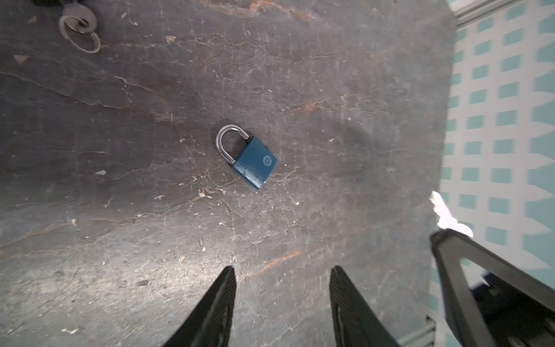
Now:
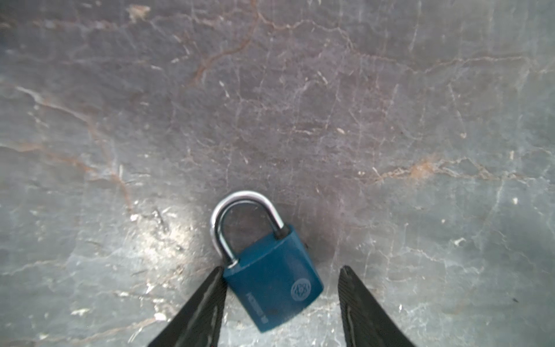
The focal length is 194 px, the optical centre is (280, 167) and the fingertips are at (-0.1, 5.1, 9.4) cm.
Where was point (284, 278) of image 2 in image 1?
[258, 157]
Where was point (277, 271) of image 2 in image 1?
[256, 153]
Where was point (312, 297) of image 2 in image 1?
[273, 164]
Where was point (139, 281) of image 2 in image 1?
[188, 175]
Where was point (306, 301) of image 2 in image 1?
[271, 166]
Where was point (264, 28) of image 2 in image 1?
[228, 45]
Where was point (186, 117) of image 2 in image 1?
[200, 87]
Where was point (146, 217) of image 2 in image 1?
[187, 139]
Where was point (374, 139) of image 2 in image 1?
[285, 93]
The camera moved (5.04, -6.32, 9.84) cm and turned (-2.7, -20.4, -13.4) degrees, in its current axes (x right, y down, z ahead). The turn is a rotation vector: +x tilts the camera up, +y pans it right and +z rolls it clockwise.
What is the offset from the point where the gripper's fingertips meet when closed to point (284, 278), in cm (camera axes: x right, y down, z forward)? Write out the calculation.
In image 1: (258, 157)
Lens distortion: small
Without the rotation = (258, 157) rotated by (2.7, 20.4, 13.4) degrees = (332, 151)
Shift in y = 151 - 278 = -127 px
Pixels from centre = 151 - 167 = -16 px
Depth = (focal length * move down - pixels from centre * move ahead) / shift = (194 * (-6.32) - (-16) * 9.84) / (-127) = (-1226.08 - (-157.44)) / (-127) = -1068.64 / (-127) = 8.4 cm
Right of the camera: about 0.1 cm
Down from the camera: about 4.5 cm
Offset = (right, down, depth) - fingertips = (0.1, 4.5, 8.4) - (-0.1, 5.1, 9.4) = (0.2, -0.6, -1.0) cm
Would closing now pinch that exact spot? yes
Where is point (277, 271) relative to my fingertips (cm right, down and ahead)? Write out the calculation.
In image 1: (256, 153)
Lens distortion: small
Without the rotation = (256, 153) rotated by (2.7, 20.4, 13.4) degrees = (331, 146)
Shift in y = 146 - 271 = -125 px
Pixels from centre = 146 - 167 = -21 px
Depth = (focal length * move down - pixels from centre * move ahead) / shift = (194 * (-6.32) - (-21) * 9.84) / (-125) = (-1226.08 - (-206.64)) / (-125) = -1019.44 / (-125) = 8.2 cm
Right of the camera: about -0.2 cm
Down from the camera: about 4.1 cm
Offset = (right, down, depth) - fingertips = (-0.2, 4.1, 8.2) - (-0.1, 5.1, 9.4) = (-0.1, -1.0, -1.2) cm
Would closing now pinch that exact spot? maybe
